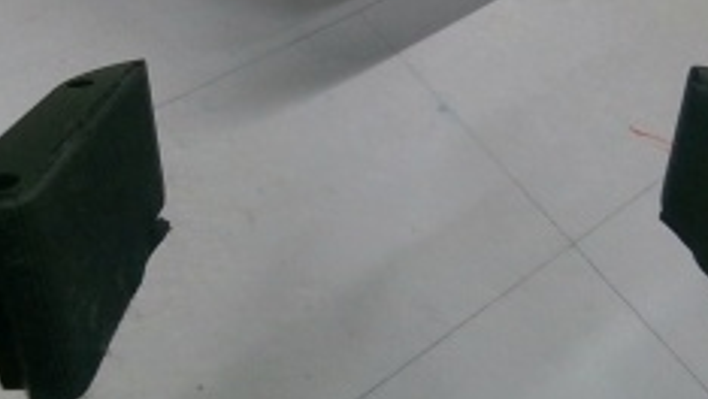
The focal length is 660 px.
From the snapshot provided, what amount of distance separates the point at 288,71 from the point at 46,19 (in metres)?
0.074

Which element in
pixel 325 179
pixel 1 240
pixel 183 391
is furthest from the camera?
pixel 325 179

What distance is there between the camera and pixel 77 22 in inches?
7.53

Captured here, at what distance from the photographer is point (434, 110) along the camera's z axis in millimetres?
178

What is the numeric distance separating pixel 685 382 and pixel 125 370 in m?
0.121

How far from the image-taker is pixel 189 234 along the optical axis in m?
0.158

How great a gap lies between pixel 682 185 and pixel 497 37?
106 mm

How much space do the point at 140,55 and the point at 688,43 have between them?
0.161 m

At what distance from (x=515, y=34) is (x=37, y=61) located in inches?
5.41

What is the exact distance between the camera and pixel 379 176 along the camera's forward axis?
0.168 m

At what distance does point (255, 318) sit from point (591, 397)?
0.247ft

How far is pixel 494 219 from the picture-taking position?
163 millimetres

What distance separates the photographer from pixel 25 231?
6.9 cm

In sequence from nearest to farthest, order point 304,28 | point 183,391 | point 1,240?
point 1,240 < point 183,391 < point 304,28

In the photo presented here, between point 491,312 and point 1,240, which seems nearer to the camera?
point 1,240

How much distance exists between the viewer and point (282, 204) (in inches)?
6.43

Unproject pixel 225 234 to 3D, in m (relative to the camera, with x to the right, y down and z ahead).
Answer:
(-0.030, 0.008, 0.159)

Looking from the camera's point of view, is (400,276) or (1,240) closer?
(1,240)

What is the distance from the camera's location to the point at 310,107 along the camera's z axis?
178 mm

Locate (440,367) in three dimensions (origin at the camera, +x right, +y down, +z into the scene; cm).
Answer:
(1.9, 3.6, 14.5)

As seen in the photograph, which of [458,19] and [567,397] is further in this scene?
[458,19]

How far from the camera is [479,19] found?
0.194 meters

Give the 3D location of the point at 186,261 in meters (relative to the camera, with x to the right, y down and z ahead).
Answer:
(-0.039, 0.014, 0.155)
